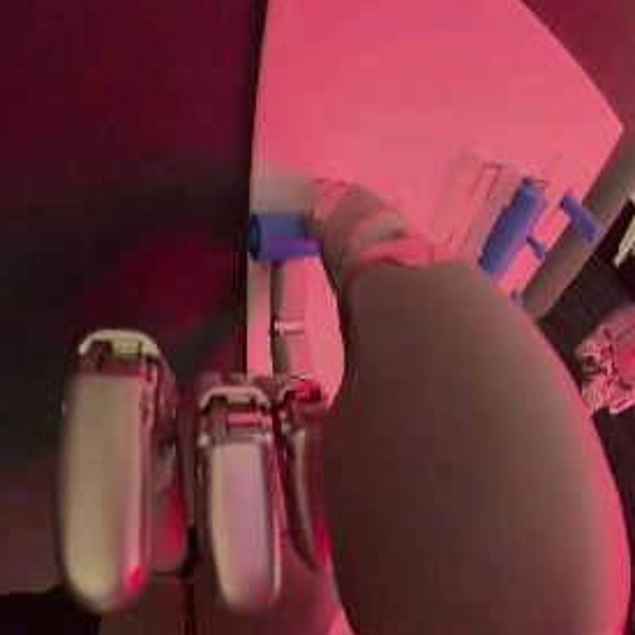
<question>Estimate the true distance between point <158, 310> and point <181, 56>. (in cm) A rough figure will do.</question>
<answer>8 centimeters</answer>
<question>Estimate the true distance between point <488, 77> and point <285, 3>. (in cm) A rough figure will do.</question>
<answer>10 centimeters</answer>
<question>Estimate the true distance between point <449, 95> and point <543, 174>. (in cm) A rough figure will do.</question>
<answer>14 centimeters</answer>
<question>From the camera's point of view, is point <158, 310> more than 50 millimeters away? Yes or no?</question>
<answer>yes</answer>
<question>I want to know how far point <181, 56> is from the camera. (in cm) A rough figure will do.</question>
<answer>7 centimeters</answer>
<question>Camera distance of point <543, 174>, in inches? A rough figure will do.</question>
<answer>8 inches</answer>
